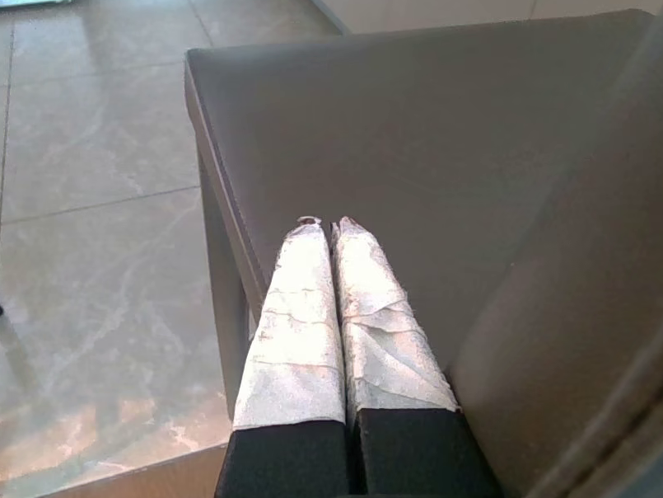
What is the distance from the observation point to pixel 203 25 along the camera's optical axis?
5.758ft

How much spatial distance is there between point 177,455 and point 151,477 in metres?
0.047

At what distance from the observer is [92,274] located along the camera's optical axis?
0.982m

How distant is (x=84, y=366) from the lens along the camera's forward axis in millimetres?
844

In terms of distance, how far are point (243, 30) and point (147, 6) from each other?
0.392m

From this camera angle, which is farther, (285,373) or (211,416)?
(211,416)

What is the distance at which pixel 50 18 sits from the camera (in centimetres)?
174.6

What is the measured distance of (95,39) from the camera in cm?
166.0

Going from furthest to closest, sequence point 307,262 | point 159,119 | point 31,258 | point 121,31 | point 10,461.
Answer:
point 121,31, point 159,119, point 31,258, point 10,461, point 307,262

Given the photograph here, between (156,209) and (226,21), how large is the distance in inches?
36.97

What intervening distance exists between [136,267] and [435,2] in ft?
2.668

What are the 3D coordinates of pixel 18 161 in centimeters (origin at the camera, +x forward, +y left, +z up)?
(121.0, 74.5, 21.0)

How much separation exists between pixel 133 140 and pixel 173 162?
142 millimetres

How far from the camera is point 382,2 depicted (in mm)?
1351

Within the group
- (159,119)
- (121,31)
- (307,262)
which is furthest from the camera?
(121,31)

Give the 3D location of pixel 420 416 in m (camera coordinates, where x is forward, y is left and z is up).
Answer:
(0.082, -0.013, -0.026)

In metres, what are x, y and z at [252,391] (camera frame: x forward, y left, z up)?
(0.085, 0.013, -0.023)

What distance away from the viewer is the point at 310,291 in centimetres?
10.8

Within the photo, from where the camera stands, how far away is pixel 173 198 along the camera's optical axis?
45.41 inches

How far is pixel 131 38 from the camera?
167.1cm

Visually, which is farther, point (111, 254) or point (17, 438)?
point (111, 254)

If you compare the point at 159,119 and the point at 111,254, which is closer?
the point at 111,254

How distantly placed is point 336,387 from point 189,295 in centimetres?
91.8
